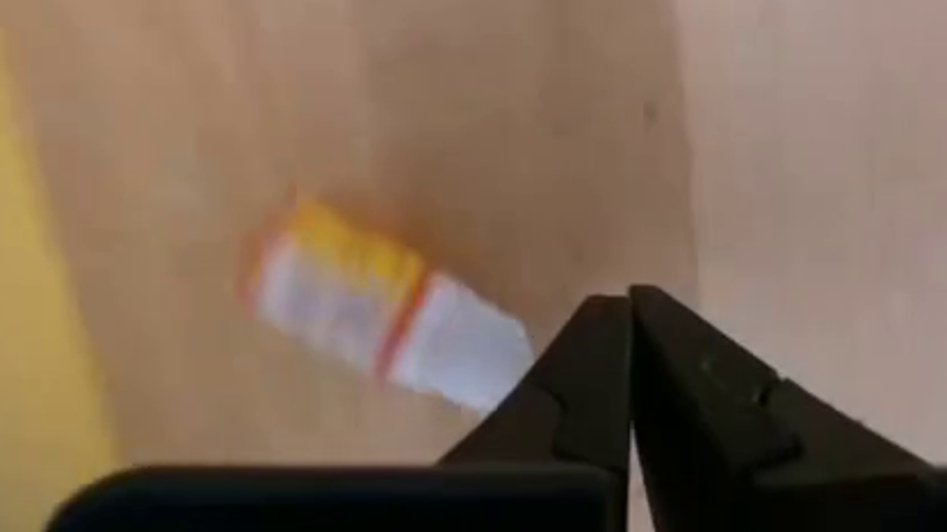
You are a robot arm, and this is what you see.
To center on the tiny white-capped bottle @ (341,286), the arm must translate left.
